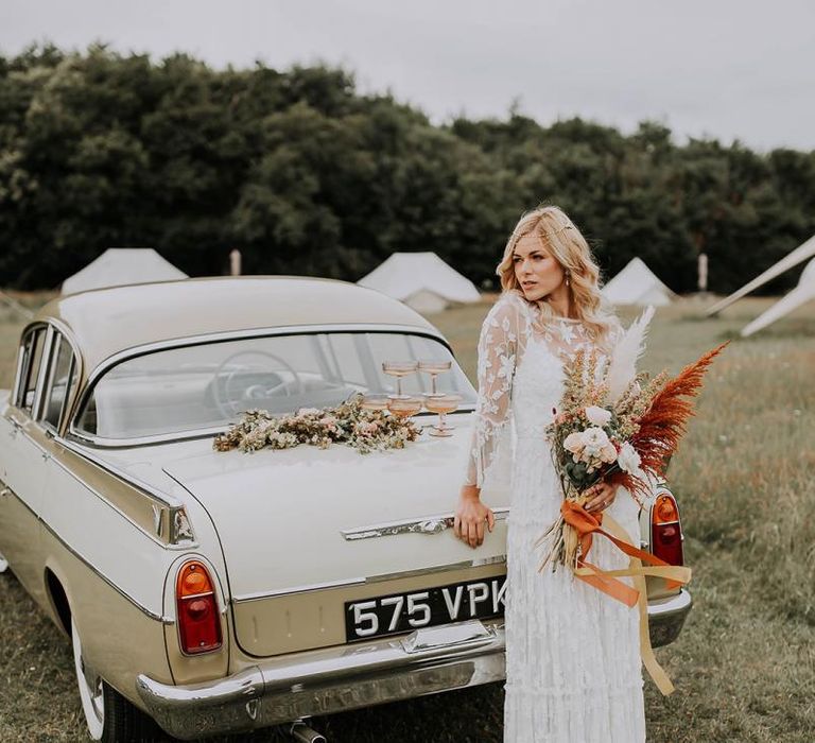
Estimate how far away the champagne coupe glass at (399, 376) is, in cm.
423.8
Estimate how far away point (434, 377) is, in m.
4.336
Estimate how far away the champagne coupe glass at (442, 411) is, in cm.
395.7
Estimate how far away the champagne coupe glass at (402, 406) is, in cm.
393.4
